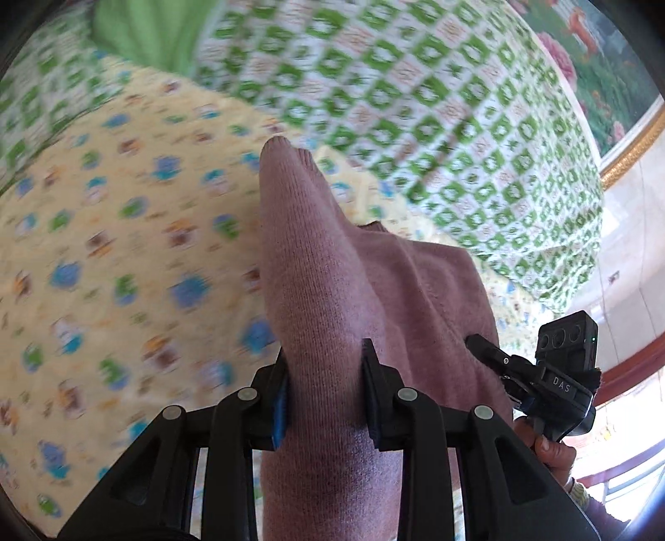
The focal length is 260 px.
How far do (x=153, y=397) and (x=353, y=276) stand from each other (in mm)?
184

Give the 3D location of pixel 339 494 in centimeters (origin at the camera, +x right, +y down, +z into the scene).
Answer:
(0.5, 9.0, 8.0)

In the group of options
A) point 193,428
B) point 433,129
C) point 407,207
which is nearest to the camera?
point 193,428

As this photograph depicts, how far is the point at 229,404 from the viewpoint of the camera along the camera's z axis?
0.235 feet

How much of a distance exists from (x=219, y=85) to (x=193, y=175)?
17.8cm

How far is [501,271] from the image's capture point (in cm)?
51.4

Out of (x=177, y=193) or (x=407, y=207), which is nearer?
(x=177, y=193)

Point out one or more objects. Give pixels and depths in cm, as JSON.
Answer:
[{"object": "small mauve knit sweater", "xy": [332, 291], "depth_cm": 11.0}, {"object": "yellow bear-print bed sheet", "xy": [125, 257], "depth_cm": 18.3}]

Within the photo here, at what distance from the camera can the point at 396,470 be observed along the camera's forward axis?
0.10 meters

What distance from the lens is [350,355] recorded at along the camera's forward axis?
0.337 ft

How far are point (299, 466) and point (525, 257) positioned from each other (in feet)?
2.09

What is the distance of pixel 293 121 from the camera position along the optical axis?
32.6 centimetres

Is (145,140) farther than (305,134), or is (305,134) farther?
(305,134)

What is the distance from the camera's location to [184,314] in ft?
0.66

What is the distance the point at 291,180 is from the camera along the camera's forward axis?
14.9 centimetres

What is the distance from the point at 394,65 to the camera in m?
0.23

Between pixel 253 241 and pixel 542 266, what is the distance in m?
0.66

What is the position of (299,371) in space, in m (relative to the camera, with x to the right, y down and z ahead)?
(-0.011, 0.036, 0.097)
